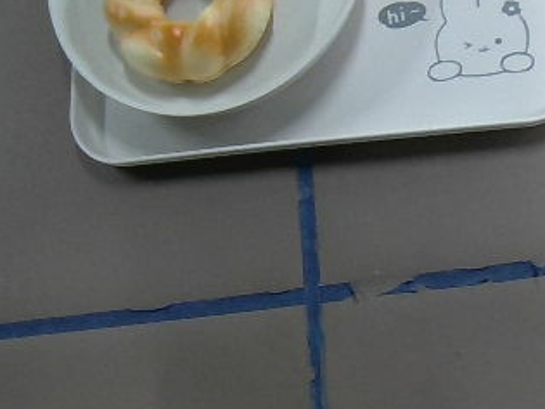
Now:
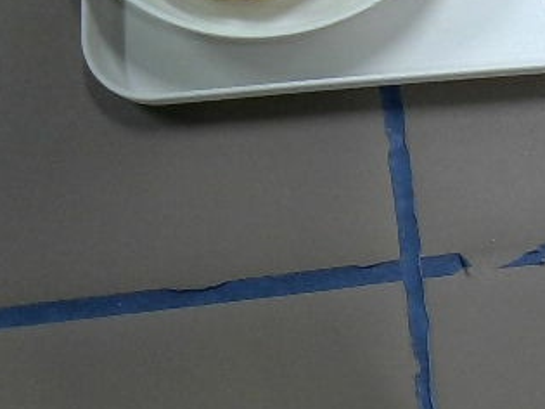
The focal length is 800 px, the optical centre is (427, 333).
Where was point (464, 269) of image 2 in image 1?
[352, 296]
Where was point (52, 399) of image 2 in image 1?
[43, 393]
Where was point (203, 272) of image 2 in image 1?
[154, 297]
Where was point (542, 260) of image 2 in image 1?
[414, 289]
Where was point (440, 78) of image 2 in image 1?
[339, 142]
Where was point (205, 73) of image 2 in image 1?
[161, 141]
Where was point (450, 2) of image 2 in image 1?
[351, 79]
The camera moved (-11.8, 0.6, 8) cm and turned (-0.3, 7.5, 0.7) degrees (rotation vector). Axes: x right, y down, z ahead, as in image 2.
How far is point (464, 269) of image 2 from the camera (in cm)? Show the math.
Same point in image 1: (352, 296)
Lens distortion: small
Without the rotation = (352, 296) rotated by (0.3, -7.5, -0.7) degrees = (244, 293)
Shift in x = 244 - 464 = -220 px
Pixels from centre = 244 - 427 = -183 px
Depth = (focal length * move right - pixels from centre * move ahead) / shift = (800 * (-11.8) - (-183) * 8) / (-220) = (-9440 - (-1464)) / (-220) = -7976 / (-220) = 36.3 cm
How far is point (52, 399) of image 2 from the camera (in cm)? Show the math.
Same point in image 1: (43, 393)
Lens distortion: small
Without the rotation = (43, 393) rotated by (0.3, -7.5, -0.7) degrees = (-94, 399)
Shift in x = -94 - 52 = -146 px
Pixels from centre = -94 - 427 = -521 px
Depth = (focal length * move right - pixels from centre * move ahead) / shift = (800 * (-11.8) - (-521) * 8) / (-146) = (-9440 - (-4168)) / (-146) = -5272 / (-146) = 36.1 cm
